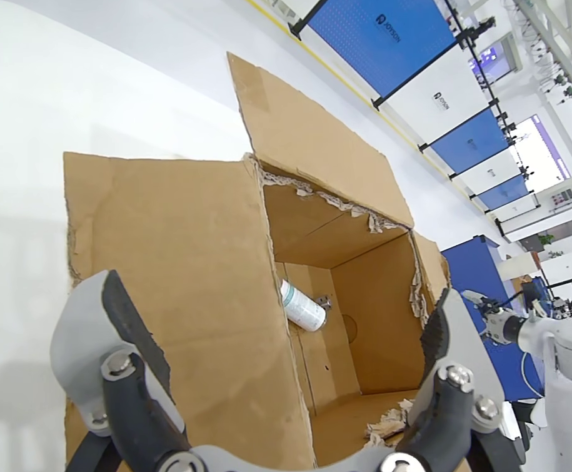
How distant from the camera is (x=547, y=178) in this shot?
5298 millimetres

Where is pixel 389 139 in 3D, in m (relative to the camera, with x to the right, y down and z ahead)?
(1.249, -1.165, 3.768)

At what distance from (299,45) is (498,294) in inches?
112.67

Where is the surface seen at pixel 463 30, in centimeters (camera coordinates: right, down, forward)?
(182.8, -212.0, 321.9)

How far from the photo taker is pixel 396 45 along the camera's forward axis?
3.231 m

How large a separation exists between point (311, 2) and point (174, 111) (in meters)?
3.105

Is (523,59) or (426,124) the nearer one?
(426,124)

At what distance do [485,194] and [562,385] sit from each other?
237.22 inches

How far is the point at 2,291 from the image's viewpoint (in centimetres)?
21.5

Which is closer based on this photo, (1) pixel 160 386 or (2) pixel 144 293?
(1) pixel 160 386

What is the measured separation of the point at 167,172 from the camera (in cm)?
19.5

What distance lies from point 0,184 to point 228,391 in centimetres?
26.3

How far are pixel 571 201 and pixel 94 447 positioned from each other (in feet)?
24.181

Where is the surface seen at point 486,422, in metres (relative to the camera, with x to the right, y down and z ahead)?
(0.053, 0.049, 0.070)

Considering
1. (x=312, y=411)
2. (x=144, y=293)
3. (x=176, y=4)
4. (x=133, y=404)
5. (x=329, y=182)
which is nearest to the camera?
(x=133, y=404)

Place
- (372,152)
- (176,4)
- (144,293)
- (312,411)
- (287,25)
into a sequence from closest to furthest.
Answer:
(144,293)
(312,411)
(372,152)
(176,4)
(287,25)

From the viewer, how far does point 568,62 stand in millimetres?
5223

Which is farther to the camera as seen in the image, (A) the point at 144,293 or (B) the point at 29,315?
(B) the point at 29,315

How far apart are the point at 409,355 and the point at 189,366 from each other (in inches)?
13.96

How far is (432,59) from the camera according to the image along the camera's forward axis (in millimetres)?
3393

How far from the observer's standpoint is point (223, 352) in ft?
0.520

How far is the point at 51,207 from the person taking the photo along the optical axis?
0.269 metres

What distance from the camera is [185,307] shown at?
162 mm
